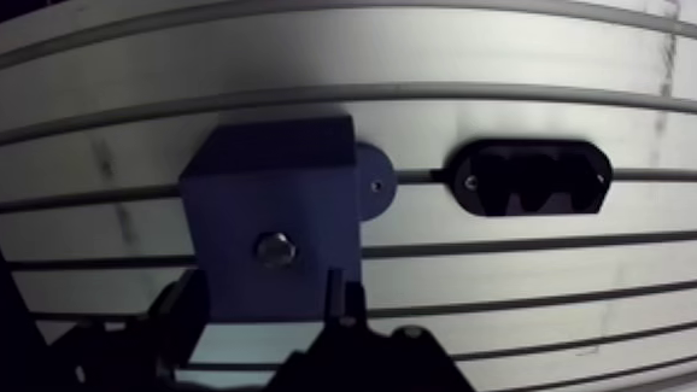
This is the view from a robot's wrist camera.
<question>Guess how far the bolt seen at 275,249 is from the lens. Report lengths in inches.</question>
<answer>7.8 inches.</answer>
<question>Before I do anything, I need to know how wide the bolt seen at 275,249 is. Report lengths in inches.</question>
<answer>0.7 inches.</answer>
